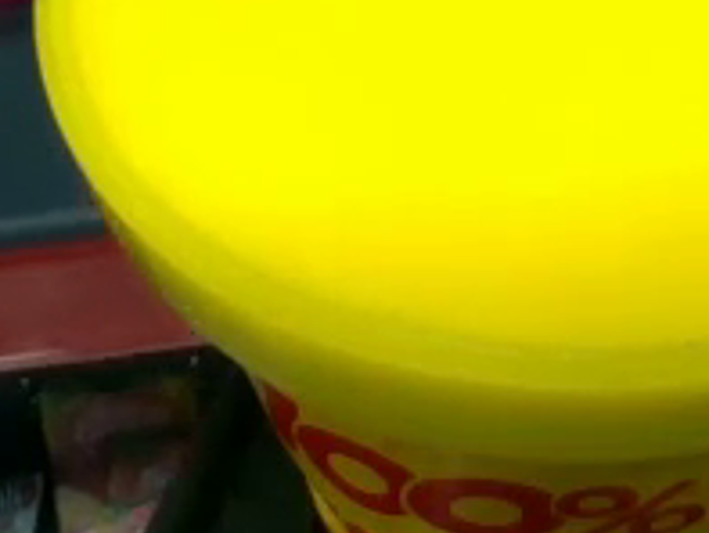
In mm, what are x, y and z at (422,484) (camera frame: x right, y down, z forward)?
(4, 13, 68)

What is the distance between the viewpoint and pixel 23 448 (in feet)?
2.902

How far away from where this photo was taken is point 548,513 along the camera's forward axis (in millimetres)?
68

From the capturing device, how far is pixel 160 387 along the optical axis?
0.858 m

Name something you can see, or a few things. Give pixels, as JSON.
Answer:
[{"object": "yellow-lidded can", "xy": [581, 30]}]

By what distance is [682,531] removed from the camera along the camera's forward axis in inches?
2.84

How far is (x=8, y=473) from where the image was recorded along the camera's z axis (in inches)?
34.31

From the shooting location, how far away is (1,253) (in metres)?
0.390

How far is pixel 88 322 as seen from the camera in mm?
397

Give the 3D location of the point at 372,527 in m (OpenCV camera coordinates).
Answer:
(0.001, 0.018, 0.079)

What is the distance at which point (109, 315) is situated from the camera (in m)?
0.396
